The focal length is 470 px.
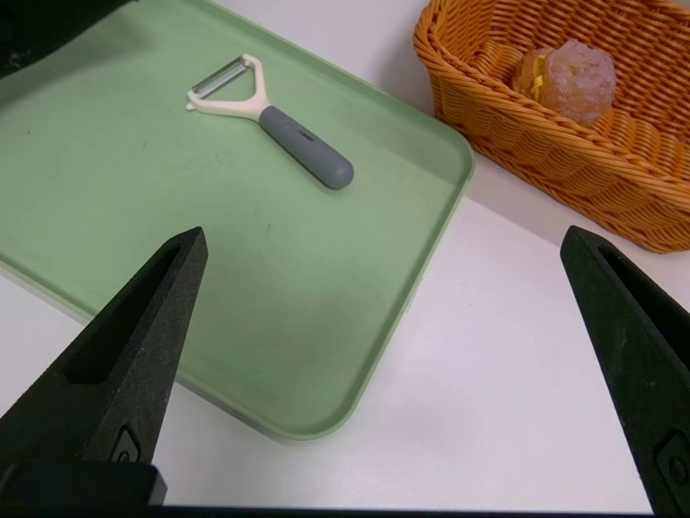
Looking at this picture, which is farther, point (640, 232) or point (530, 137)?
point (640, 232)

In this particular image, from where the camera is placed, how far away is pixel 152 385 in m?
0.085

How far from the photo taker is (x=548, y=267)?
0.351 meters

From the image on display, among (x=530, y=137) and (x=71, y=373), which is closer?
(x=71, y=373)

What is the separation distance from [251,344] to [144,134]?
17.7 centimetres

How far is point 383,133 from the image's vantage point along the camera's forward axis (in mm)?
378

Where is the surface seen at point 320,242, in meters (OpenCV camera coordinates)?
(-0.017, -0.011, 0.326)

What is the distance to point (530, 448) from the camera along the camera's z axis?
0.291 meters

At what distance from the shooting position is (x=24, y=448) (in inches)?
2.35

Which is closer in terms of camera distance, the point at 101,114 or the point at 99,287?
the point at 99,287

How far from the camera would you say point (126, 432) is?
0.072 m

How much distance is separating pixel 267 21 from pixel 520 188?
264mm

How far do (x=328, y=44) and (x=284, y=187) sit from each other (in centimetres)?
15.9

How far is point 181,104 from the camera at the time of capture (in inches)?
14.08

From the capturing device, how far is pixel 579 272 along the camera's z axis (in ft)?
0.360

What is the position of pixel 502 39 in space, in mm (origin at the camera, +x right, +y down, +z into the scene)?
(146, -203, 432)

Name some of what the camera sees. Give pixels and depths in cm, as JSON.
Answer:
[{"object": "peeler", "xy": [270, 119], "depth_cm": 34.6}]

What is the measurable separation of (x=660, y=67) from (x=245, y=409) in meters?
0.430
